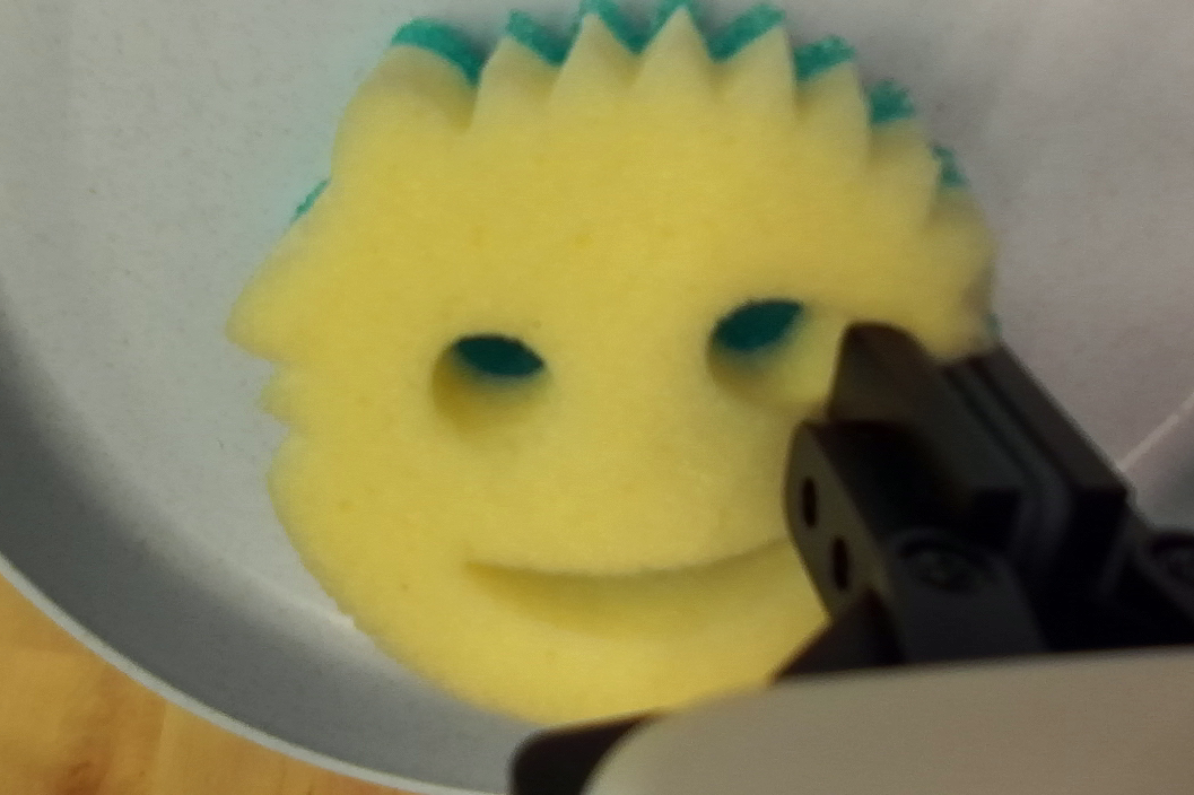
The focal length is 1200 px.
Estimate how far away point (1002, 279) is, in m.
0.197
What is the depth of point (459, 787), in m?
0.219
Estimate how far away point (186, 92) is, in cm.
17.4
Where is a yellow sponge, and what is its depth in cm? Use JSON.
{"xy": [621, 238], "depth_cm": 14.6}
